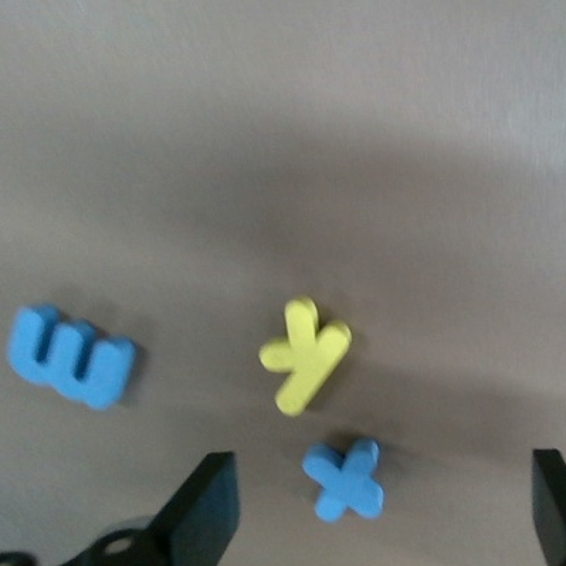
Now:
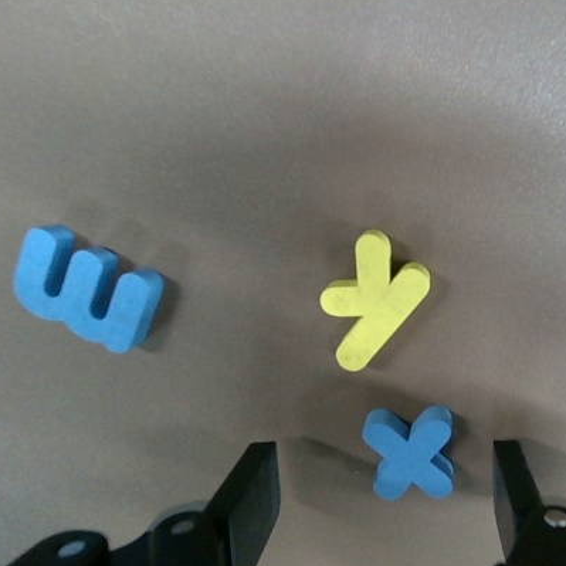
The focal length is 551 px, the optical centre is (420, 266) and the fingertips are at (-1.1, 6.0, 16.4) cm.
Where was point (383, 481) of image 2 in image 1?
[323, 506]
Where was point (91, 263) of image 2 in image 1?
[72, 335]
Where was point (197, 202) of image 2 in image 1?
[158, 281]
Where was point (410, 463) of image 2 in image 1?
[344, 490]
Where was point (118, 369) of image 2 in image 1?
[99, 423]
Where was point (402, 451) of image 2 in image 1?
[337, 481]
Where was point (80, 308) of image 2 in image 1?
[64, 373]
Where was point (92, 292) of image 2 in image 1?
[74, 360]
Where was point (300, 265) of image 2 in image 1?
[245, 328]
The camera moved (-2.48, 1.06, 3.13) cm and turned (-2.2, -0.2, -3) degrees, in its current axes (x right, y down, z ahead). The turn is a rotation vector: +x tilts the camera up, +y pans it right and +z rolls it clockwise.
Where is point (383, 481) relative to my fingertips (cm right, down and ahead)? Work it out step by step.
In image 1: (323, 506)
Lens distortion: small
With the camera's turn undone = (323, 506) rotated by (2.2, 0.2, 3) degrees = (315, 476)
Disparity in x = 315 - 383 = -68 px
Pixels from centre = 315 - 420 = -105 px
Depth = (focal length * move right - pixels from centre * move ahead) / disparity = (551 * (-2.48) - (-105) * 3.13) / (-68) = (-1366.48 - (-328.65)) / (-68) = -1037.83 / (-68) = 15.3 cm
Right of the camera = (x - centre x) * depth / focal length = (383 - 420) * 15.3 / 551 = -1.0 cm
Down from the camera = (y - centre y) * depth / focal length = (481 - 266) * 15.3 / 551 = 6.0 cm
From the fingertips = (right, down, depth) - fingertips = (-1.0, 6.0, 15.3) - (-1.1, 6.0, 16.4) = (0.1, 0.0, -1.1) cm
Is that point where the fingertips would close? yes
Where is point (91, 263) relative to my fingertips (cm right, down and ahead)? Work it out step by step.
In image 1: (72, 335)
Lens distortion: small
With the camera's turn undone = (72, 335) rotated by (2.2, 0.2, 3) degrees = (73, 295)
Disparity in y = 295 - 263 = 32 px
Pixels from centre = 295 - 266 = 29 px
Depth = (focal length * move down - pixels from centre * move ahead) / disparity = (551 * 1.06 - 29 * 3.13) / 32 = (584.06 - 90.77) / 32 = 493.29 / 32 = 15.4 cm
Right of the camera = (x - centre x) * depth / focal length = (91 - 420) * 15.4 / 551 = -9.2 cm
Down from the camera = (y - centre y) * depth / focal length = (263 - 266) * 15.4 / 551 = -0.1 cm
From the fingertips = (right, down, depth) - fingertips = (-9.2, -0.1, 15.4) - (-1.1, 6.0, 16.4) = (-8.1, -6.1, -1.0) cm
Is that point where the fingertips would close? no
